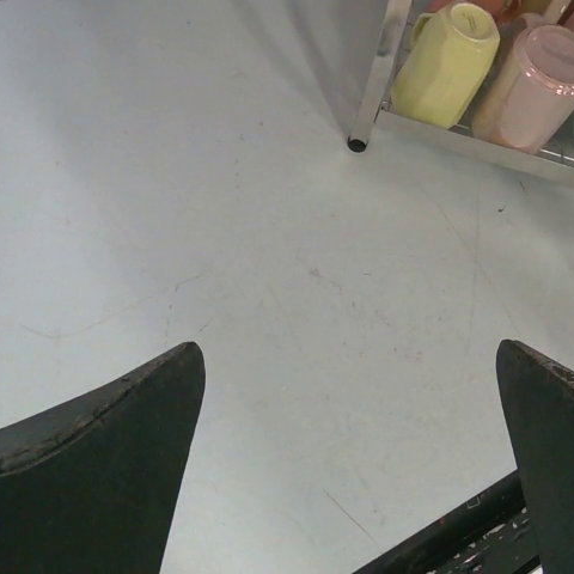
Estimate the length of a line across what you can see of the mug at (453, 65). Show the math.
Physical span ≈ 7.6 cm
Opposite edges: (411, 50), (484, 76)
Span in the image = √((484 − 411)² + (76 − 50)²) = 77 px
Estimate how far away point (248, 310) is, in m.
0.509
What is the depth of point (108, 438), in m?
0.092
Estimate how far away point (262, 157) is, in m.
0.569
